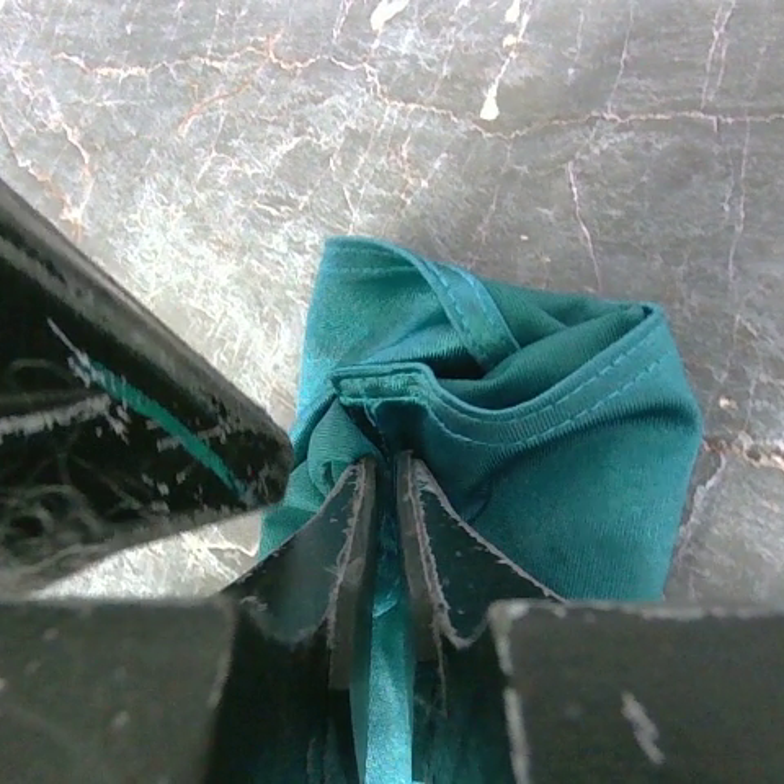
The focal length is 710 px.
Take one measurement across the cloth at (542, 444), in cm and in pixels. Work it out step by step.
True span ≈ 7.9 cm
Endpoints: (301, 393), (687, 476)
Apparent span = sqrt((687 - 301)^2 + (476 - 393)^2) = 395 px
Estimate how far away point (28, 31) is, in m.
0.279
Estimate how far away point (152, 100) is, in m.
0.233
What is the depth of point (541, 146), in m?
0.160
